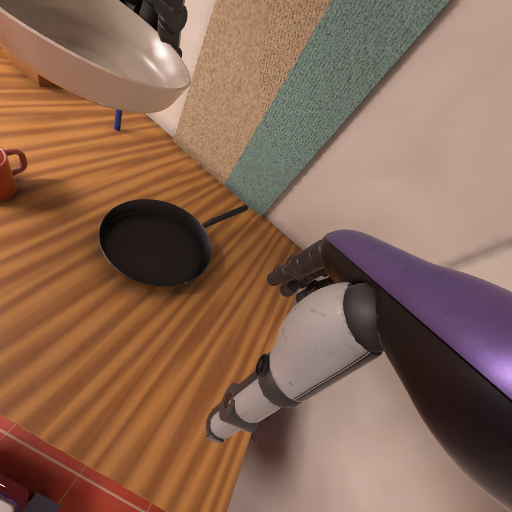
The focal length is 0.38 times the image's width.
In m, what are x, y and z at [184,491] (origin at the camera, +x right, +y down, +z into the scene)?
(-0.122, 0.403, 0.361)

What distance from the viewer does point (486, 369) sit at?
0.206 feet

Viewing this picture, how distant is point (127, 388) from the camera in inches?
15.32

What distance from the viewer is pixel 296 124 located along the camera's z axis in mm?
647

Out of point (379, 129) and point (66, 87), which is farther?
point (379, 129)

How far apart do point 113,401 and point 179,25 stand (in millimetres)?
573

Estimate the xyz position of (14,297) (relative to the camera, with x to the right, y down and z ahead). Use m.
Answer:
(-0.423, 0.073, 0.370)

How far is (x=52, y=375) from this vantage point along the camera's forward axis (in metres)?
0.347

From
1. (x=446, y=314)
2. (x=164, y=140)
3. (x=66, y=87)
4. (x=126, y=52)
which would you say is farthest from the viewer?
(x=164, y=140)

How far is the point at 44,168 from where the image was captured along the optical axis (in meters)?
0.511

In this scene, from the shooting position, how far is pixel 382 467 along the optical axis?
0.531m

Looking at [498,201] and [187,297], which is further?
[498,201]

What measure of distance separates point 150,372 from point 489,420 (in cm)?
48.9

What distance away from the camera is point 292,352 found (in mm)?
133

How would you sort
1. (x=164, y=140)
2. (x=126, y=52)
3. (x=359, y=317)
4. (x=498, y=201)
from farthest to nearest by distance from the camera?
(x=164, y=140) > (x=498, y=201) > (x=126, y=52) > (x=359, y=317)

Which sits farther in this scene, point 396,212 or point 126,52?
point 396,212

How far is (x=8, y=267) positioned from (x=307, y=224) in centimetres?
82.6

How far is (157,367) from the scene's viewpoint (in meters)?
0.430

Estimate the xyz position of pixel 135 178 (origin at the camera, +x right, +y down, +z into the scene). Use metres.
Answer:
(-0.367, -0.236, 0.643)

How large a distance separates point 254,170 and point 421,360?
2.601 feet

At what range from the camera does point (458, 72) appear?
0.486 metres

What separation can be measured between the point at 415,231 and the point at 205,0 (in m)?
0.927

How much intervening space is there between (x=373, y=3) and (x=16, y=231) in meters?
0.889
